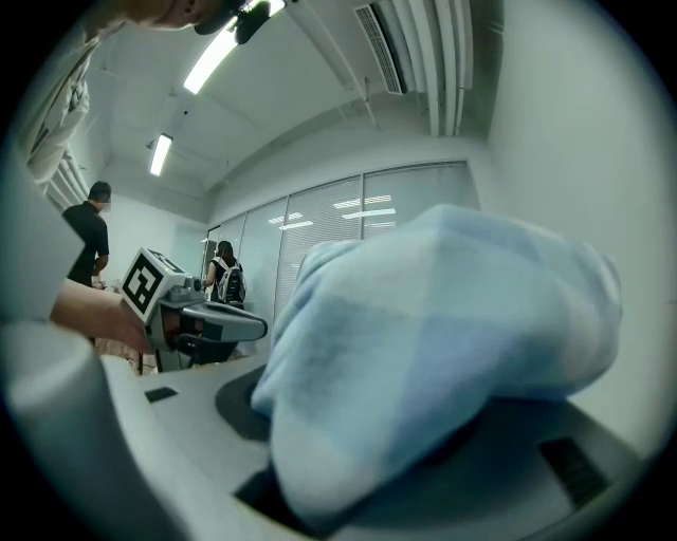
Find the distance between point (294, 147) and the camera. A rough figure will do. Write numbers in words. two hundred twenty-nine centimetres
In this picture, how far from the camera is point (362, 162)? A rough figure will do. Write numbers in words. one hundred sixty-seven centimetres
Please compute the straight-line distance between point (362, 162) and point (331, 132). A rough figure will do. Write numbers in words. ninety-two centimetres
